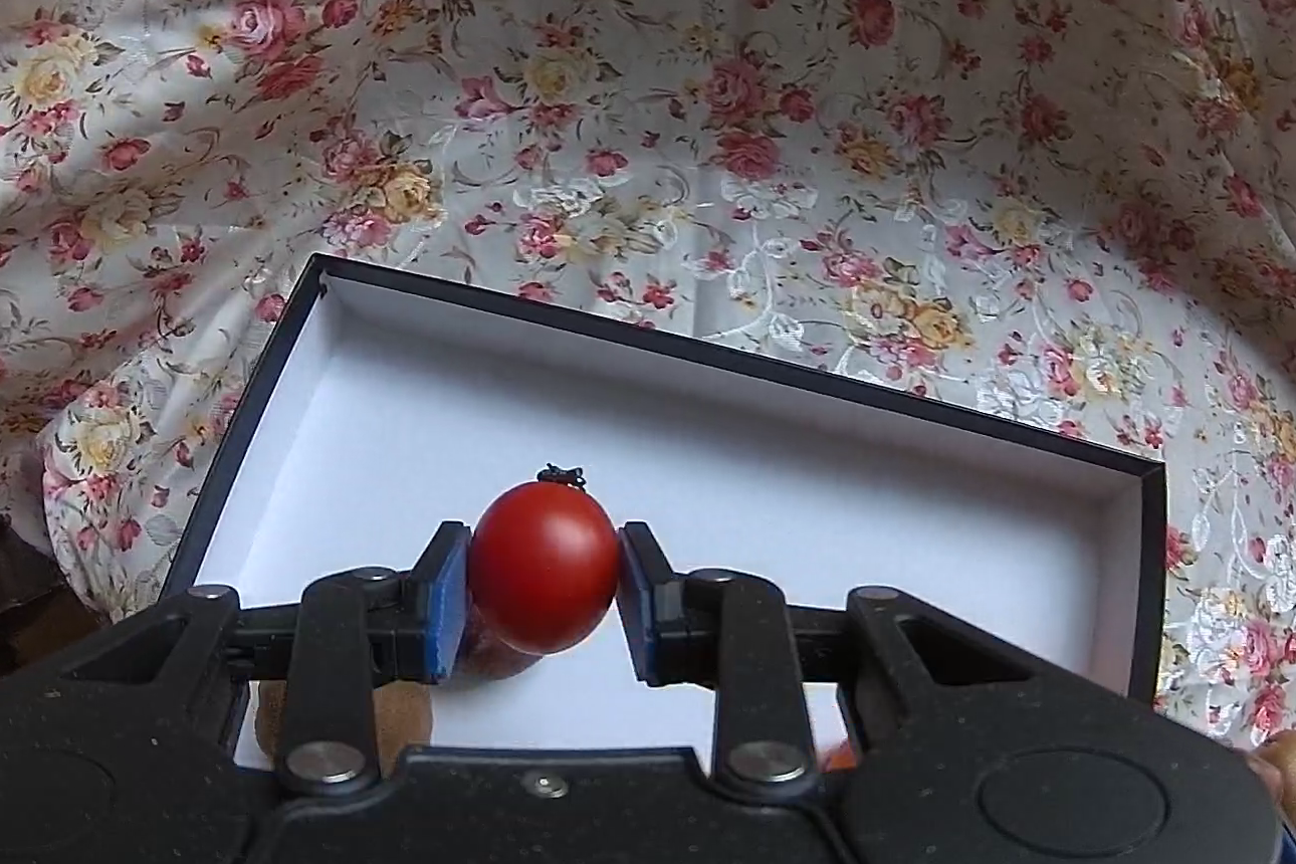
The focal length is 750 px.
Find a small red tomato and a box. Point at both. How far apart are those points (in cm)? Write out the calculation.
Small red tomato: at (545, 552), depth ≈ 13.1 cm
Box: at (400, 402), depth ≈ 26.8 cm
Difference in the image plane ≈ 5.7 cm
Depth difference = 26.8 − 13.1 = 13.7 cm
Distance = √(difference in the image plane² + depth difference²) = √(5.7² + 13.7²) = 14.8 cm
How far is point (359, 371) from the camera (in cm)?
27.4
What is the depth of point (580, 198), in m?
0.318
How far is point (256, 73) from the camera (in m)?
0.234
